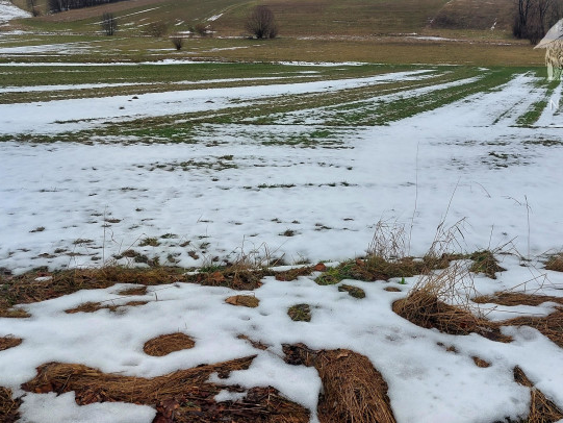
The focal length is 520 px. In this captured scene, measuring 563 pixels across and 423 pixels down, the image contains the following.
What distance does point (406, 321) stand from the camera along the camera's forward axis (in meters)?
3.82

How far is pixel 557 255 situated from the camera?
5.72 metres

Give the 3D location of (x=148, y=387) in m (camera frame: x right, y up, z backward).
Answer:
(-0.75, -1.00, -3.04)

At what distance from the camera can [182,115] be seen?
57.1ft

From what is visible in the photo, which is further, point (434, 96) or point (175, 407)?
point (434, 96)

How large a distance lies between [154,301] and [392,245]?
2.84m

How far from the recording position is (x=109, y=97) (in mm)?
20764

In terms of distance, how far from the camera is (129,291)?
4.57 meters

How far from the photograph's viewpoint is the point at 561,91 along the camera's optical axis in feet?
90.1

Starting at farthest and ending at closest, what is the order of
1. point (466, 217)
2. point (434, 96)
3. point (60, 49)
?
point (60, 49), point (434, 96), point (466, 217)

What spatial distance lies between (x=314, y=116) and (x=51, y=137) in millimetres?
8227

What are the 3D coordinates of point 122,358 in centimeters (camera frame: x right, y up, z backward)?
(-98, -92, -335)

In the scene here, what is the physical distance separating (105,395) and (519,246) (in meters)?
5.25

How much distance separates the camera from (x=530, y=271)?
5149 mm

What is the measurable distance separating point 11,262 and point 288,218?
3466 mm

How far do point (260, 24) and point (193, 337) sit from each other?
265ft

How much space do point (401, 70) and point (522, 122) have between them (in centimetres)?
2496

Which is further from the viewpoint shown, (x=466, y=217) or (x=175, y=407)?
(x=466, y=217)

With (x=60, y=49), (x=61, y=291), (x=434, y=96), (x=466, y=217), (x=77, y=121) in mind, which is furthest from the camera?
(x=60, y=49)

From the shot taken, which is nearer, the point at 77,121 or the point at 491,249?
the point at 491,249

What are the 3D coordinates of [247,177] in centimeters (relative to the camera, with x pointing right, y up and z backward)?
(-64, 65, -1005)

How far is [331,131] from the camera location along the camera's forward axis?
49.6 feet

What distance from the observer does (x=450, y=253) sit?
5.76 metres
